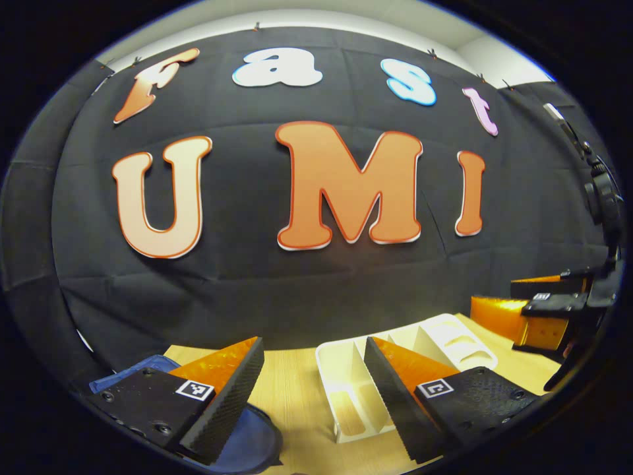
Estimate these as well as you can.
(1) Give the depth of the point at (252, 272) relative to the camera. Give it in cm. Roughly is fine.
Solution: 46 centimetres
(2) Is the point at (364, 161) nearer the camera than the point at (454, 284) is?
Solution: yes
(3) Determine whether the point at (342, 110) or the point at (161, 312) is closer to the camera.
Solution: the point at (342, 110)
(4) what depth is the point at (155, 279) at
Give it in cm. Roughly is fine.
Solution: 42 centimetres
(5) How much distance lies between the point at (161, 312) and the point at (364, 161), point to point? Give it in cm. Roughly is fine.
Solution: 71 centimetres
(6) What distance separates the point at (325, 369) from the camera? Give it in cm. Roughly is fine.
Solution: 38 centimetres
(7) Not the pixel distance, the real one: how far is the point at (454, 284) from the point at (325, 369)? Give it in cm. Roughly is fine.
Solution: 47 centimetres
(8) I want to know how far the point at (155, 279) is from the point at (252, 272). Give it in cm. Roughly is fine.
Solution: 28 centimetres
